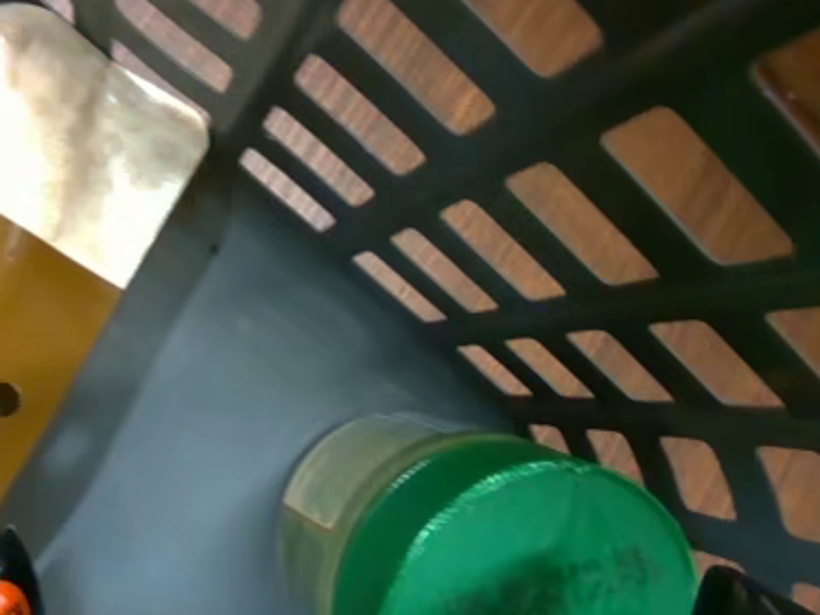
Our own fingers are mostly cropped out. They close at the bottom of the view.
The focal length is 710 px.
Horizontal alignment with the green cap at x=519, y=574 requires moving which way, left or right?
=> right
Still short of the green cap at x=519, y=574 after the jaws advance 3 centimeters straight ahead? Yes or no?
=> No
